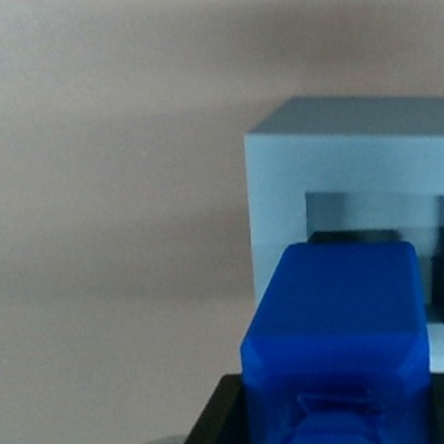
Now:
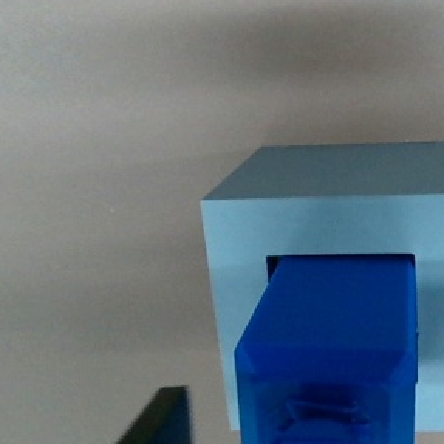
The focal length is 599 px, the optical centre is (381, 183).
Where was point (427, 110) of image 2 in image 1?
out of view
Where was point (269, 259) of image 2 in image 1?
[308, 195]
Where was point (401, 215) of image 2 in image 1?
[439, 159]
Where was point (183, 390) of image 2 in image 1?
on the gripper
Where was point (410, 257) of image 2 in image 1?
out of view
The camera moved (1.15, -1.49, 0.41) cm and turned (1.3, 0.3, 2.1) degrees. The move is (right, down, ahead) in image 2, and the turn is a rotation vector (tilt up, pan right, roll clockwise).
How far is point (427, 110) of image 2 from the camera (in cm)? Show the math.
In image 1: out of view, so can't triangulate
Depth by eye ≈ 26.5 cm
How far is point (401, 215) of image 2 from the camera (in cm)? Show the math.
In image 1: (439, 159)
Lens distortion: small
With the camera's turn undone = (439, 159) rotated by (-1.3, -0.3, -2.1) degrees = (435, 171)
Disparity in y = 171 − 215 = -44 px
Pixels from centre = 171 − 183 = -12 px
Depth = (focal length × move down − pixels from centre × move ahead) ÷ disparity = (599 × (-1.49) − (-12) × 0.41) ÷ (-44) = (-892.51 − (-4.92)) ÷ (-44) = -887.59 ÷ (-44) = 20.2 cm
